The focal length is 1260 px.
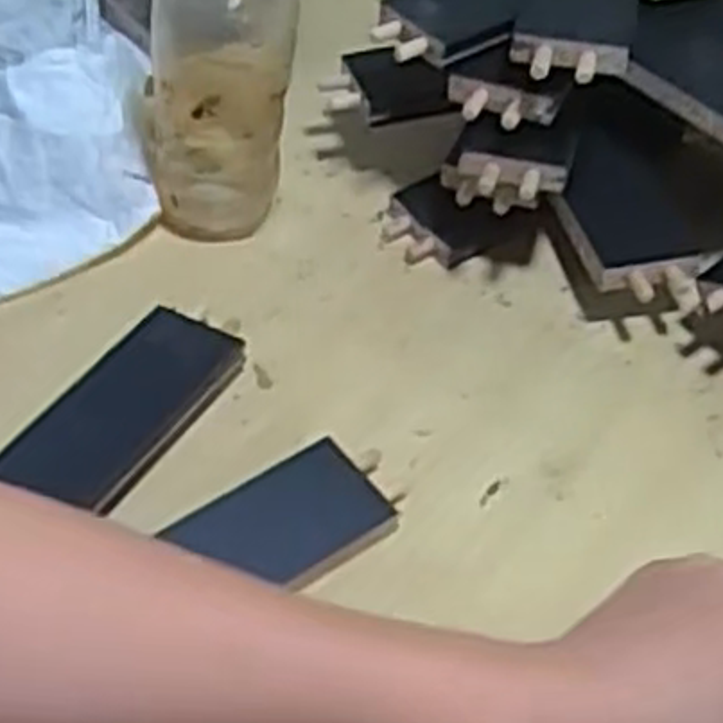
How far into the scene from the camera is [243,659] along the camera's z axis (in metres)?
0.347

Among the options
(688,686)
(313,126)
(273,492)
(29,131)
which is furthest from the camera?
(313,126)

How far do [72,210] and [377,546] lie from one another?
0.823 ft

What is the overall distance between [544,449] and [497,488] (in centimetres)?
3.5

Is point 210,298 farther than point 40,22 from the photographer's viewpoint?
No

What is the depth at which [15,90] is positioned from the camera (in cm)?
66.0

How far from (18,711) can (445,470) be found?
1.011 feet

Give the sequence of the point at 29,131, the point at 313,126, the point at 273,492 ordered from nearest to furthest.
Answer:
the point at 273,492
the point at 29,131
the point at 313,126

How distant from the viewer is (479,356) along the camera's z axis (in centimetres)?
66.4

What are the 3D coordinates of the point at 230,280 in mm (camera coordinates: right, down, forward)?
(-69, -42, 663)

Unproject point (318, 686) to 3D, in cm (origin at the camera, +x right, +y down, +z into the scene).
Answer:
(-1.2, 9.1, 35.2)

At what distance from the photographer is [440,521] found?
59.8 cm

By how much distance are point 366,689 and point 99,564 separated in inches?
3.28

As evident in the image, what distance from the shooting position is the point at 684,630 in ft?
1.180

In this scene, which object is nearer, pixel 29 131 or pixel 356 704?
pixel 356 704

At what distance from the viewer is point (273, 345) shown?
2.115 feet

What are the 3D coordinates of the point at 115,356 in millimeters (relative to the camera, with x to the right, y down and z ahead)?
(-125, -3, 634)

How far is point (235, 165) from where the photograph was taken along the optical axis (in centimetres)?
66.1

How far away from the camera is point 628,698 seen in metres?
0.352

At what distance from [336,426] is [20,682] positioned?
29.1 cm

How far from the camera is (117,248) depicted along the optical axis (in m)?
0.674

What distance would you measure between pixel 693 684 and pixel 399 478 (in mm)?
269

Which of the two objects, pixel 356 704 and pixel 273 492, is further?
pixel 273 492
